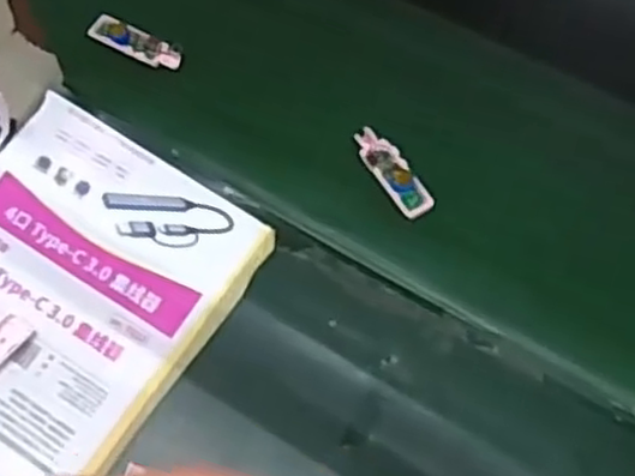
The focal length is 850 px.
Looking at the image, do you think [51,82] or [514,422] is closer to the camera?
[514,422]

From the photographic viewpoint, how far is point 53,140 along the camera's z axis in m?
0.419

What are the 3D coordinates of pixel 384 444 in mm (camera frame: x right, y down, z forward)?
(29, 90, 374)

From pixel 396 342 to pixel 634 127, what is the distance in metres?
0.179

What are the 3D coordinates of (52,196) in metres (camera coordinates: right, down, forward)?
(-0.132, -0.021, 0.413)

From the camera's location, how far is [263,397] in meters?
0.380

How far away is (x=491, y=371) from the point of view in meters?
0.386

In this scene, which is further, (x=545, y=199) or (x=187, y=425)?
(x=545, y=199)

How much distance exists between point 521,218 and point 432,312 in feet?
0.267

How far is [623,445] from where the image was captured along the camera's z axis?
374 mm

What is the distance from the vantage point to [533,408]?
14.96 inches

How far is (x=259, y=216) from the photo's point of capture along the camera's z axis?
41.5cm

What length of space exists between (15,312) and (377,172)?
19.1 centimetres

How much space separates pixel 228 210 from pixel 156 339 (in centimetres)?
7.3

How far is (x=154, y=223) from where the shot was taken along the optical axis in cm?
40.9

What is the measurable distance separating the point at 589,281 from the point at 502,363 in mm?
78

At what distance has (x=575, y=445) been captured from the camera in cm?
37.4

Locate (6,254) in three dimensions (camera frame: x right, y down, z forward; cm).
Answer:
(-15.0, 0.8, 40.1)

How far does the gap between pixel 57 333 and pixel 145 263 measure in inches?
2.06

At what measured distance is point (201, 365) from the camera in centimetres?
38.5
